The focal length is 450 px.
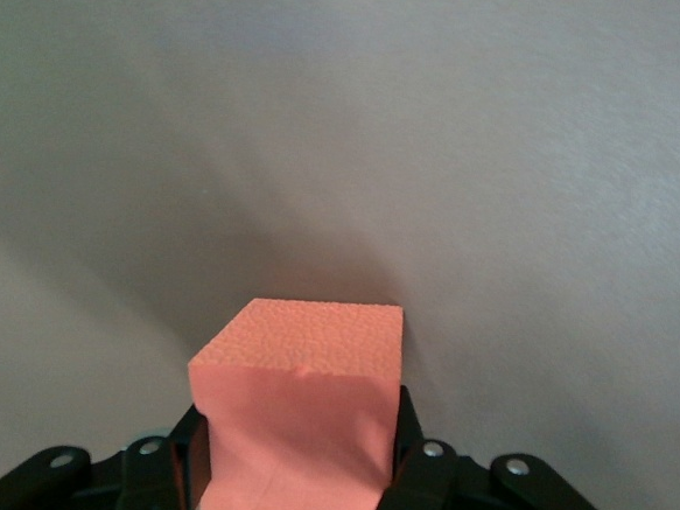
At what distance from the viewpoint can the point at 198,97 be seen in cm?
15.8

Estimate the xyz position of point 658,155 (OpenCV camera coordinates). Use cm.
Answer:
(10.0, -3.1, 14.1)

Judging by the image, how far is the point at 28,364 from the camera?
0.21m

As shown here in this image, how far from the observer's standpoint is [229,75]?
15.4cm

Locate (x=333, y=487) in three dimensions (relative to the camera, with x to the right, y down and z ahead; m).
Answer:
(-0.002, 0.067, 0.130)

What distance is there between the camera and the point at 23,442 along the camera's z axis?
0.735 ft

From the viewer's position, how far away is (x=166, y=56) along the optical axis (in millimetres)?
155

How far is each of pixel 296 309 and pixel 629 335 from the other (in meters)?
0.12

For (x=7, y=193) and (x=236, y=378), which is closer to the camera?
(x=236, y=378)

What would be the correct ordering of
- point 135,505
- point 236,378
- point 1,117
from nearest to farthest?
point 135,505 → point 236,378 → point 1,117

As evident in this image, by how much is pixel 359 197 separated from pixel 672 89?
10.1 cm

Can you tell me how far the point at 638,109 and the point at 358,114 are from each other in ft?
0.28

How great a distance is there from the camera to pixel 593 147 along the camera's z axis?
144 mm

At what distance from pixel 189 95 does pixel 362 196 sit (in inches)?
2.79

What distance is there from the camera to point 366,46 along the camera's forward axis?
0.474 ft

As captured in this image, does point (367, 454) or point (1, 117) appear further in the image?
point (1, 117)

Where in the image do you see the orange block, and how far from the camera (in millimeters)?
(298, 409), 125 millimeters

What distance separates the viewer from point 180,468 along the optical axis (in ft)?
0.38
